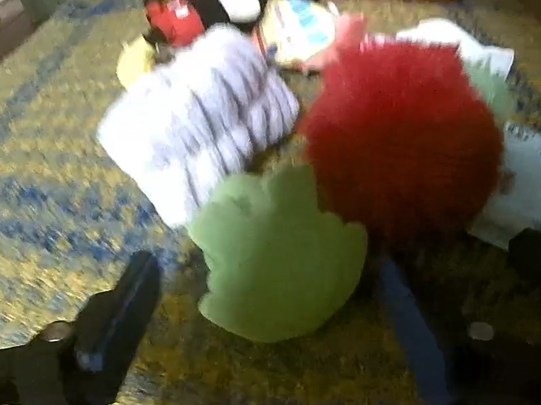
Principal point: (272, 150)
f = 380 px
Give the position of the red pom-pom in the camera frame (x forward, y right, z down), in meters.
Answer: 0.108, 0.038, -0.006
Give three numbers, x, y, z, in meters: the position of the green plush relative to the camera, with axes x forward, y right, z down.
Answer: 0.108, 0.003, 0.030
What are the camera-frame x, y, z coordinates of the lilac knit roll, in meters? The axes are x forward, y right, z down.
Answer: 0.131, -0.025, -0.013
Where in 3D space is the mouse doll, relative to the camera? Use the camera axes x forward, y right, z down and give the answer in meters.
Answer: 0.246, -0.031, -0.107
